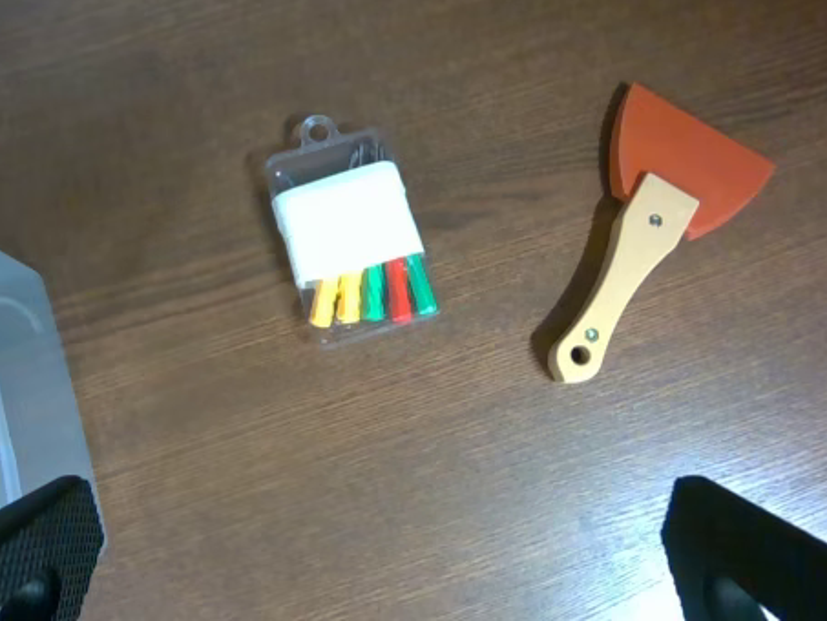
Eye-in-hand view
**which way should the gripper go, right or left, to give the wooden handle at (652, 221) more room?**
left

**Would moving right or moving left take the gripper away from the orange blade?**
left

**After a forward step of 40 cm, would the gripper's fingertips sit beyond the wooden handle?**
Yes

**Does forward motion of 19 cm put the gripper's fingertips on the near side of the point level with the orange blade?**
Yes

